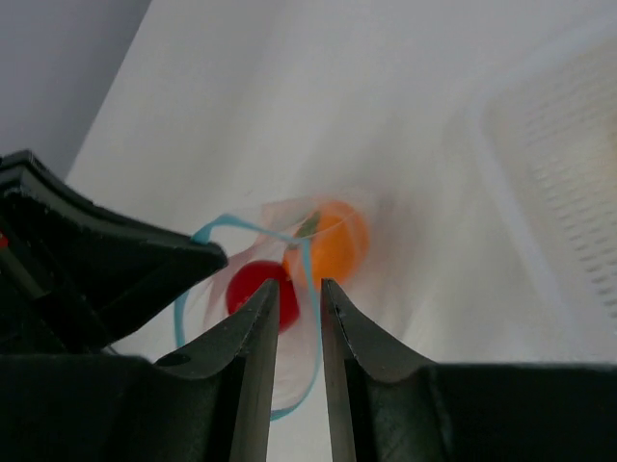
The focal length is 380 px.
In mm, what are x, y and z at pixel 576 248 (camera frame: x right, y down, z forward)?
(225, 12, 313)

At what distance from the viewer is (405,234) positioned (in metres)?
0.377

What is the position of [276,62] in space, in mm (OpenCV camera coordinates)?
(-42, -223, 486)

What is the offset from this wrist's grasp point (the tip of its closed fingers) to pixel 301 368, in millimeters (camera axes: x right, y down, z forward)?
(-4, 118, 241)

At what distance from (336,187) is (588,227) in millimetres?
233

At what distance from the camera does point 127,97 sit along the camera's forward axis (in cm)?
59.7

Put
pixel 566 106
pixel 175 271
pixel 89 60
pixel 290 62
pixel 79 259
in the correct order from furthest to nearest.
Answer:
pixel 89 60, pixel 290 62, pixel 566 106, pixel 175 271, pixel 79 259

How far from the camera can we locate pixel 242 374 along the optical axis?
6.7 centimetres

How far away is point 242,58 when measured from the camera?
51.1 centimetres

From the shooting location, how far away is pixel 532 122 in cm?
34.6

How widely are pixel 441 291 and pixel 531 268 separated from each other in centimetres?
7.9

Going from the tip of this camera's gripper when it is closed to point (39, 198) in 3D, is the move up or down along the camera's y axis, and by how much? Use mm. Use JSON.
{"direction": "up", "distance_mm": 36}

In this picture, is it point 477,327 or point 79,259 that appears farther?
point 477,327

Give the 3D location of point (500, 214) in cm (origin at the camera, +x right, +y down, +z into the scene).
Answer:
(17.7, -1.8, 34.5)

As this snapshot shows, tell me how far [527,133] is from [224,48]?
40.7 cm

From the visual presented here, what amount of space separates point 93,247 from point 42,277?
0.026 m

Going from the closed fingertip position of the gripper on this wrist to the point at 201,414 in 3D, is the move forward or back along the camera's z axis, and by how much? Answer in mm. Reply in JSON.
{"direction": "back", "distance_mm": 99}

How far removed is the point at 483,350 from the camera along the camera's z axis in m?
0.331

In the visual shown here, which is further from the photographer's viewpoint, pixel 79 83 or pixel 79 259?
pixel 79 83

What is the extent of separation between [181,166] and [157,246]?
1.091 feet

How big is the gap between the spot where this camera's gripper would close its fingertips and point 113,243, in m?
0.109

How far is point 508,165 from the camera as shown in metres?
0.347

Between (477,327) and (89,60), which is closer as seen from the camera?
(477,327)

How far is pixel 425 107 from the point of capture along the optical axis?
39.2 centimetres

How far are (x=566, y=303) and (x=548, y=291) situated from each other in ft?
0.053

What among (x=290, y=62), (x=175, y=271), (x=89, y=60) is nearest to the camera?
(x=175, y=271)

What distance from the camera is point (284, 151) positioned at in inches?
17.87
